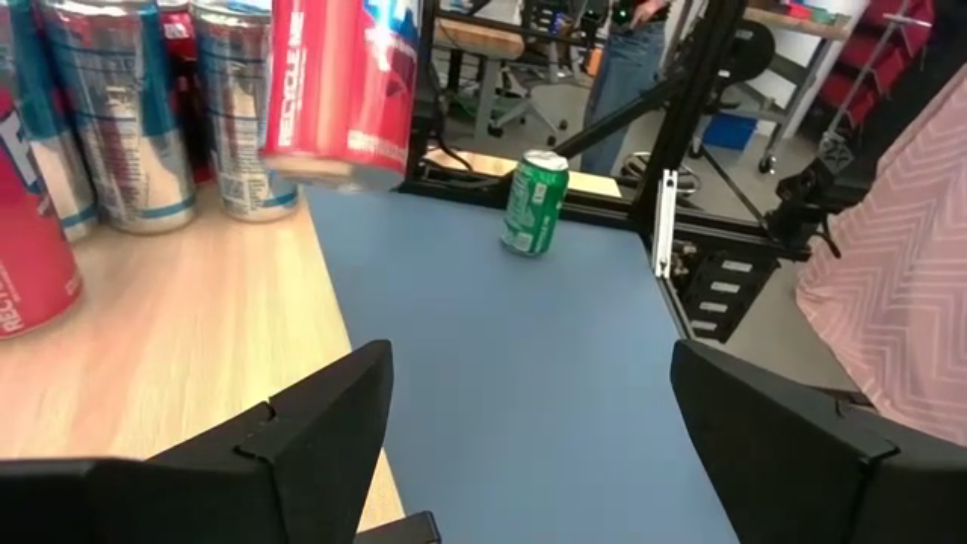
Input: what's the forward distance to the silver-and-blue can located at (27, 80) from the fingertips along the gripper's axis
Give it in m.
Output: 0.154
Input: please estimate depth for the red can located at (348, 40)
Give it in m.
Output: 0.208
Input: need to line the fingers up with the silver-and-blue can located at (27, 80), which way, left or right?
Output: left
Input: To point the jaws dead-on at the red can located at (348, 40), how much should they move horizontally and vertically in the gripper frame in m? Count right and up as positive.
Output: (-0.071, 0.080)
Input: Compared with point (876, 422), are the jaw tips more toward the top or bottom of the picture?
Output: top
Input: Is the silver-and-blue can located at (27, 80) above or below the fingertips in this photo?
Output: above
